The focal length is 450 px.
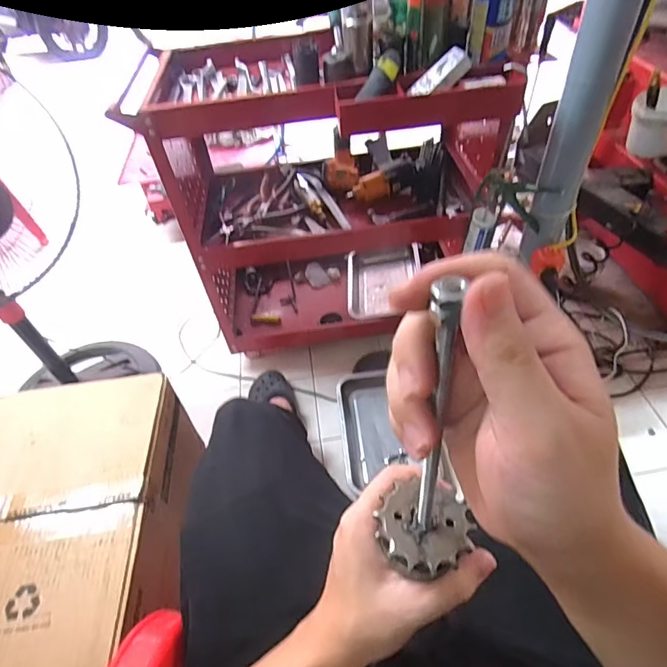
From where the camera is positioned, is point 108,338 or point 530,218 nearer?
point 530,218

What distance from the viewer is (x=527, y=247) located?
972mm

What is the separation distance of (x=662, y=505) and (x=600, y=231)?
0.726 m

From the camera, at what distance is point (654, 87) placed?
1024 millimetres

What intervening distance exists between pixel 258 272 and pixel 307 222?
0.391 meters

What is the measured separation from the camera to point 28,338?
1.077 metres

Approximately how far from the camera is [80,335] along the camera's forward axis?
1.332m

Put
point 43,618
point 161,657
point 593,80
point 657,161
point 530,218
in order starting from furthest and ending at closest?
point 657,161 → point 530,218 → point 593,80 → point 43,618 → point 161,657

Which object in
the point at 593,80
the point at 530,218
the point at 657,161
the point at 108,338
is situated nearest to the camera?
the point at 593,80

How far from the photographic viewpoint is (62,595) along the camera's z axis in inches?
19.56

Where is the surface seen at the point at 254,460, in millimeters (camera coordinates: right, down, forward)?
(-88, 141, 503)

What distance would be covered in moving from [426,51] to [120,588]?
2.971 ft

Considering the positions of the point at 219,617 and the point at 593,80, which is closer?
the point at 219,617

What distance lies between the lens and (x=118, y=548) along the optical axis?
52.4 cm

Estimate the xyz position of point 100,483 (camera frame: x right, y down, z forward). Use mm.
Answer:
(-297, 191, 578)

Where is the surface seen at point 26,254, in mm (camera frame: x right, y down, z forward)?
(-1169, -302, 1725)

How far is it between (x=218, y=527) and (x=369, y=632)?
0.715 ft

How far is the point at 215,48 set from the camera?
1.044 meters

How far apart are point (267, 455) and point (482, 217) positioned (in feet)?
2.384

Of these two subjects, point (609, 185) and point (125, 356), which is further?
point (125, 356)

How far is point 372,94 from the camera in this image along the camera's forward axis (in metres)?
0.780

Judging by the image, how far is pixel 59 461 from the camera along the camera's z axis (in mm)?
606

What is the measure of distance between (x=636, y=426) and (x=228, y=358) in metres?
1.088
